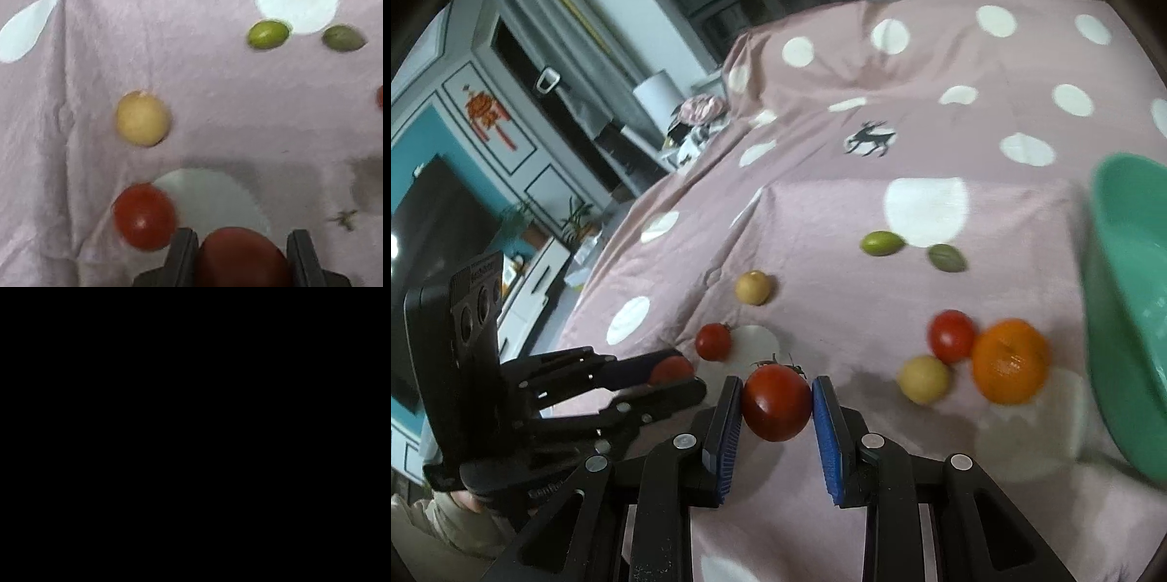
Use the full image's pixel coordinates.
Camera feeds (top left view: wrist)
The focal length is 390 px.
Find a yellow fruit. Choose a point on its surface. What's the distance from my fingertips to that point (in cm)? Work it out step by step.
Where the fingertips would meet: at (246, 245), depth ≈ 13.1 cm
Yellow fruit: at (142, 117), depth ≈ 18.2 cm
Ahead = object depth − fingertip depth = 18.2 − 13.1 = 5.1 cm
Right of the fingertips ≈ -5.0 cm
Down from the fingertips ≈ -4.7 cm
Straight-line distance = √(ahead² + right² + down²) = √(5.1² + (-5.0)² + (-4.7)²) = 8.5 cm
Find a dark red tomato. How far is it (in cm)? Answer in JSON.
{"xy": [243, 273], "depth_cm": 10.4}
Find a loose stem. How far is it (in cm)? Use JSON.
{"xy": [342, 219], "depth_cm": 18.6}
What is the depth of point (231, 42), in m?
0.25
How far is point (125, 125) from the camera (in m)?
0.18
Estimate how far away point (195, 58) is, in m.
0.23
